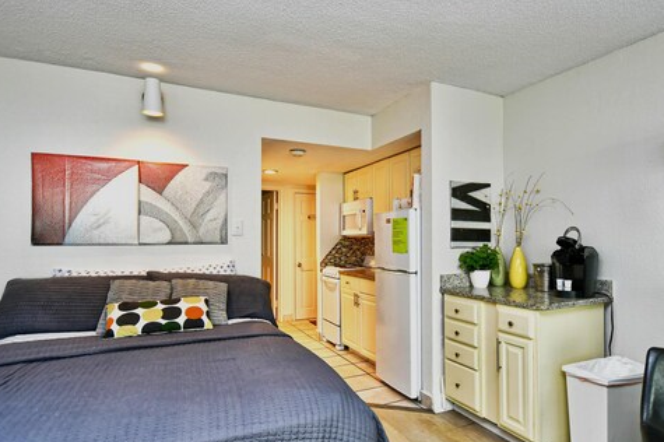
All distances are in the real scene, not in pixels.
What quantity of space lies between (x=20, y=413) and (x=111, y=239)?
190 centimetres

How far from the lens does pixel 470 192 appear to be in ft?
10.8

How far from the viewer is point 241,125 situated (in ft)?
11.9

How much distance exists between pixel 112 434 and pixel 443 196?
2539 millimetres

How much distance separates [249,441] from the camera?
4.39 feet

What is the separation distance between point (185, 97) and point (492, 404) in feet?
10.4

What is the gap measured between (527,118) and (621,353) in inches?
71.1

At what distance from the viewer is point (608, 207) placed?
8.62 ft

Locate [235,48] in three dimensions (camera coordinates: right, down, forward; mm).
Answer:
(-594, -1081, 2713)

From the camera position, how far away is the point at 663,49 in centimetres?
231

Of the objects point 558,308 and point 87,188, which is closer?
point 558,308

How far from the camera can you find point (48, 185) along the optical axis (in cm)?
305

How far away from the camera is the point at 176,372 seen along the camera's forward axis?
5.89ft

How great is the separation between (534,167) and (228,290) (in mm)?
2444

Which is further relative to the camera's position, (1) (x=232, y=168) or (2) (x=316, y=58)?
(1) (x=232, y=168)

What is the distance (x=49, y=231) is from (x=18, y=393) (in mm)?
1737

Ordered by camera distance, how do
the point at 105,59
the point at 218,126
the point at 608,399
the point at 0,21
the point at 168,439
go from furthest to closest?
1. the point at 218,126
2. the point at 105,59
3. the point at 0,21
4. the point at 608,399
5. the point at 168,439

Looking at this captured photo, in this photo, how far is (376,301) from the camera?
3.83m

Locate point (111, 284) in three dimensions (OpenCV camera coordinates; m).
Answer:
(-1.39, 0.40, 2.81)

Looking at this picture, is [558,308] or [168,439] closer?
[168,439]

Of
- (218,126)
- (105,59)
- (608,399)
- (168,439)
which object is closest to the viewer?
(168,439)

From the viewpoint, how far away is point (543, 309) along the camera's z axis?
7.68ft

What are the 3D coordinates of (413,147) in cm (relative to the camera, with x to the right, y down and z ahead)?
(77, -69, 397)
